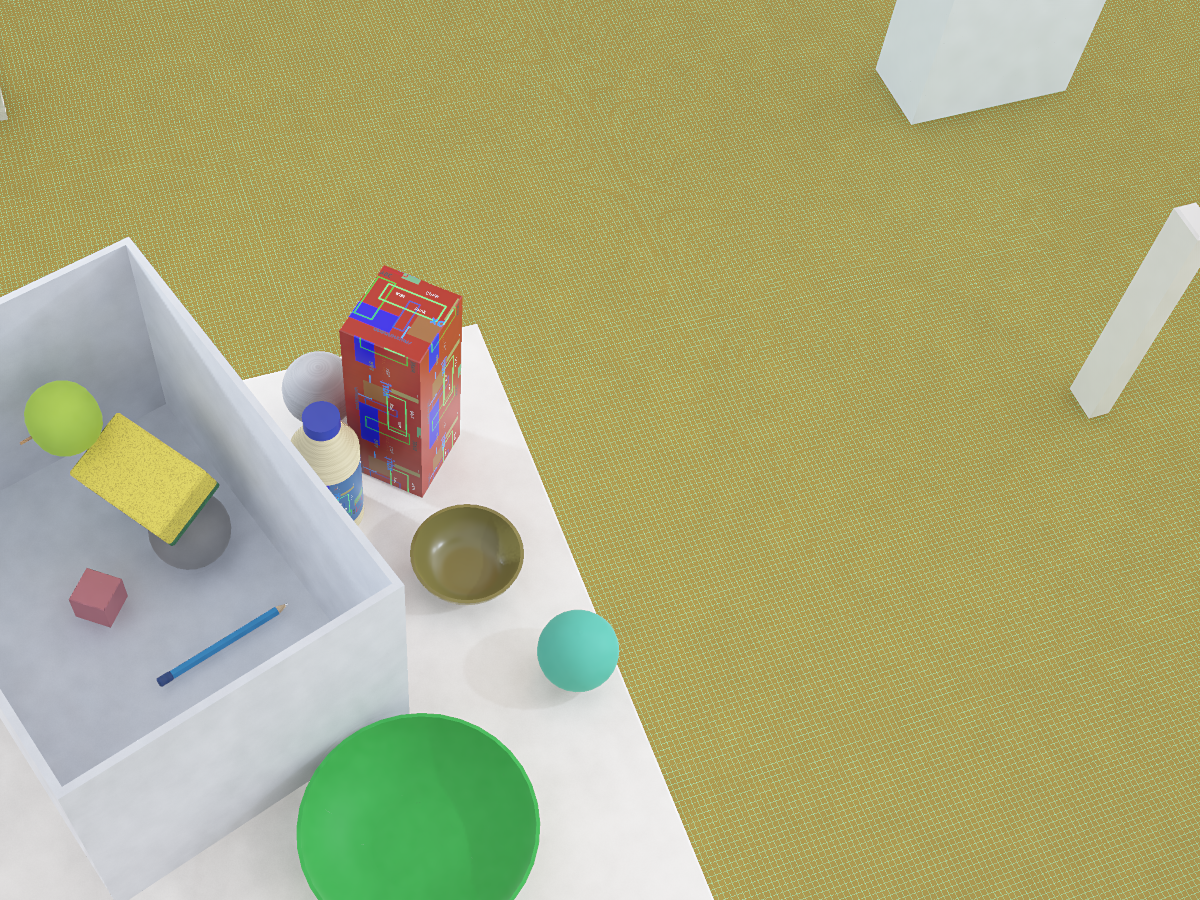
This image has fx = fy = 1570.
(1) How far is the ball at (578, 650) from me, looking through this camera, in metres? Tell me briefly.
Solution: Somewhere near 1.24 m.
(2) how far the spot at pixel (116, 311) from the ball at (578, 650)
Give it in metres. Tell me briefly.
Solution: That's roughly 0.46 m.
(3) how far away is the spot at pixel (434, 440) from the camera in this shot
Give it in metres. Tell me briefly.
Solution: 1.34 m, roughly.
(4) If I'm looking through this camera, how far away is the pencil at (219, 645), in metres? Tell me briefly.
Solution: Close to 1.27 m.
